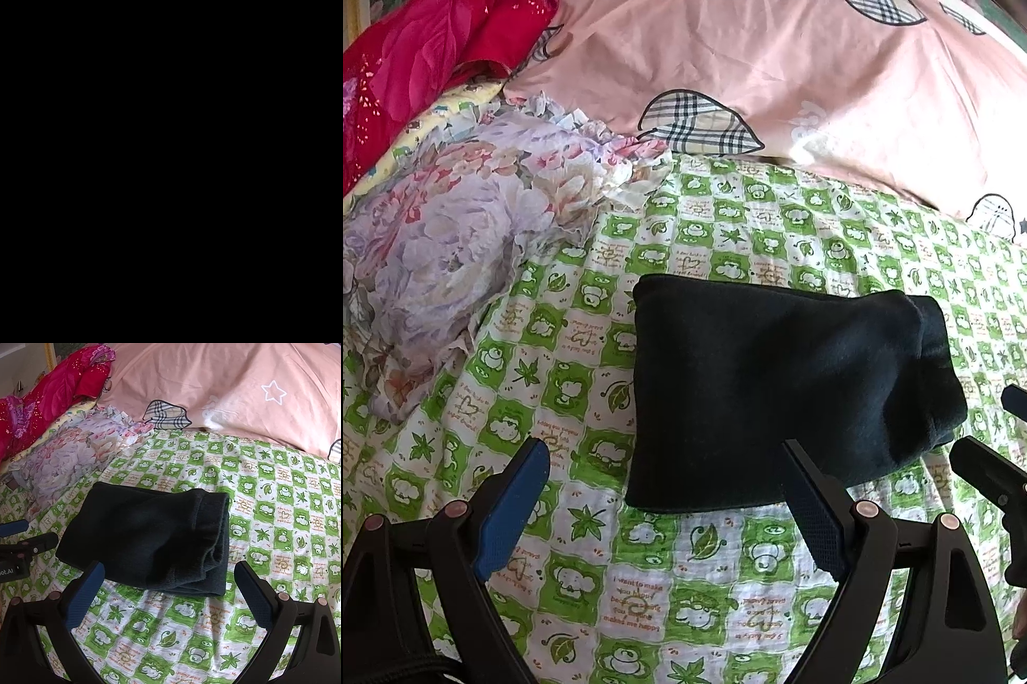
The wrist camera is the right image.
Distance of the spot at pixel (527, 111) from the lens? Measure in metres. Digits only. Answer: 0.364
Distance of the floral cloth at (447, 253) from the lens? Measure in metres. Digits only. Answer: 0.227
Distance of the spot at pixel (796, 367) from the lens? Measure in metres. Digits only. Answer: 0.192
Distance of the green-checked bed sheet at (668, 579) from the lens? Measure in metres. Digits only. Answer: 0.160
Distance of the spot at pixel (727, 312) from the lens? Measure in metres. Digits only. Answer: 0.209
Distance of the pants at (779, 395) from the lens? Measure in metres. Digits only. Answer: 0.184
